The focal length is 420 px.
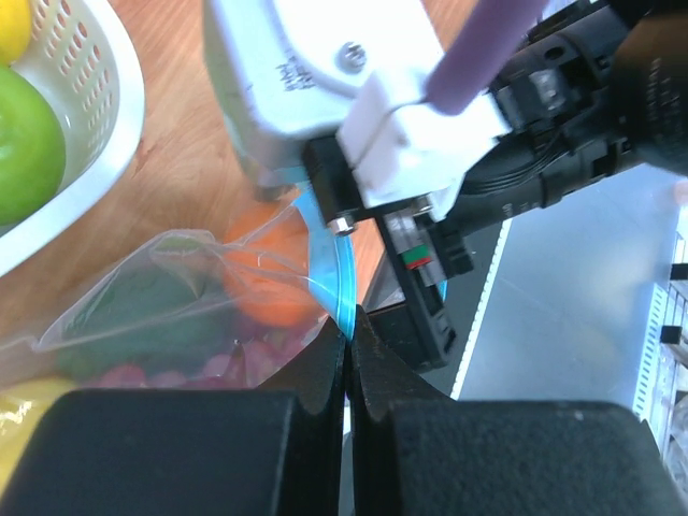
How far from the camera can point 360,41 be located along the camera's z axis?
8.4cm

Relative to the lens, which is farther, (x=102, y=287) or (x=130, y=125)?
(x=102, y=287)

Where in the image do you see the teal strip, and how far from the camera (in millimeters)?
[328,270], 113 millimeters

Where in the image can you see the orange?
(270, 284)

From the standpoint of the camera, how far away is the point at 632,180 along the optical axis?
0.629m

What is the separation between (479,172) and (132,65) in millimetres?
171

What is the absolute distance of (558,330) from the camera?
504 millimetres

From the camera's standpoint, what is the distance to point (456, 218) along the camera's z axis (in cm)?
15.7

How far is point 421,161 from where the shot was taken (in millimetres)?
76

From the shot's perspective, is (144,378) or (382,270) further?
(382,270)

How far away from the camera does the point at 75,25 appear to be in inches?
8.08

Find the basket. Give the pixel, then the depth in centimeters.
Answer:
(102, 102), 22.1 centimeters

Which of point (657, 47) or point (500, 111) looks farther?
point (500, 111)

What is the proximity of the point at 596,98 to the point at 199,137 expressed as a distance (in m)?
0.253

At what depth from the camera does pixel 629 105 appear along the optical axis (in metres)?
0.112

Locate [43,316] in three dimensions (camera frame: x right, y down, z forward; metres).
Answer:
(-0.182, 0.033, 0.245)

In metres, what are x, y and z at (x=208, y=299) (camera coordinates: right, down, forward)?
(-0.095, 0.025, 0.278)

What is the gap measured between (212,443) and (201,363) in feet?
0.820

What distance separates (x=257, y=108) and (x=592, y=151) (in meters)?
0.119

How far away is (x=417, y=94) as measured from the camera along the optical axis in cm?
7.4
